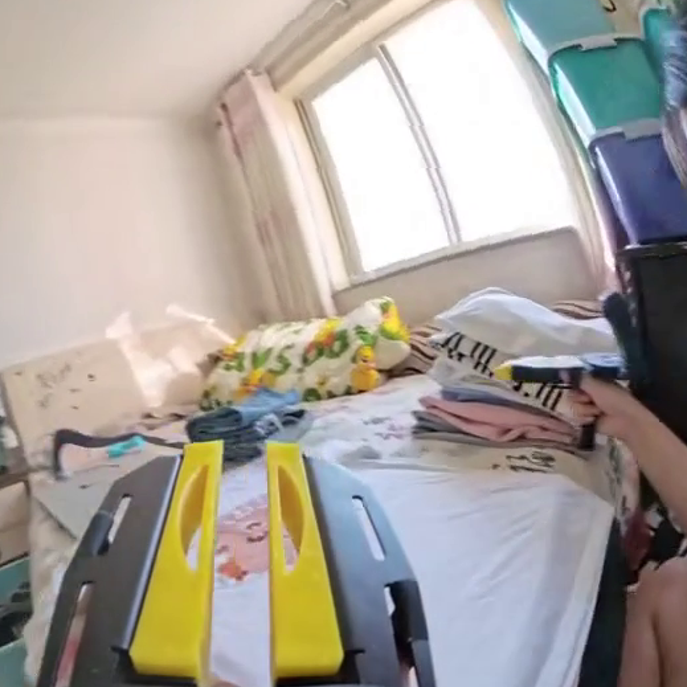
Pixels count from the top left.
* **estimated depth of pixel (324, 338):** 2.1 m
* **estimated depth of pixel (43, 301):** 2.2 m
* **estimated depth of pixel (498, 272):** 2.2 m
* **estimated depth of pixel (253, 612):** 0.3 m
* **estimated depth of pixel (19, 156):** 2.2 m
* **estimated depth of pixel (418, 180):** 2.7 m
* **pixel (62, 199) depth:** 2.4 m
